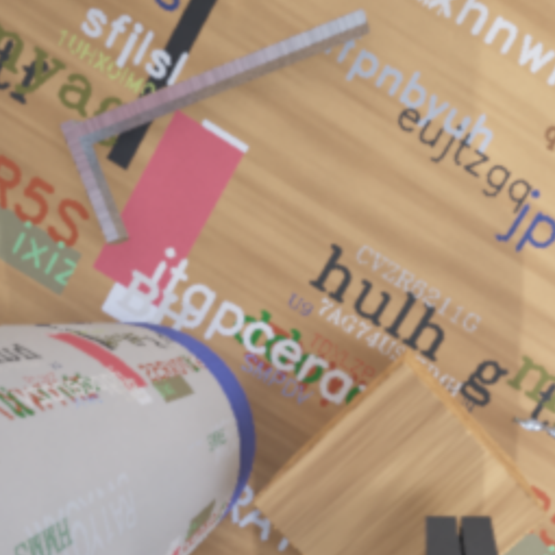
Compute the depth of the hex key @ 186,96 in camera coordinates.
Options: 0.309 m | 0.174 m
0.174 m
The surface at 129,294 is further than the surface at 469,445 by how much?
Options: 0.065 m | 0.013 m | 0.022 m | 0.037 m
0.065 m
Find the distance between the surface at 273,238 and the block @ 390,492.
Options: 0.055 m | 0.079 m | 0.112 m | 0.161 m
0.079 m
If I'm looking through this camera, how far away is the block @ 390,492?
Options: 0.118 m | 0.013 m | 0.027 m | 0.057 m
0.118 m
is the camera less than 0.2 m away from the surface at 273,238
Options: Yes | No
Yes
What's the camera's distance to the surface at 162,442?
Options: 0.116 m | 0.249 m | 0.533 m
0.116 m
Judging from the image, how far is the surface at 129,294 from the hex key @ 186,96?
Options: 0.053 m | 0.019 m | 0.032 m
0.053 m
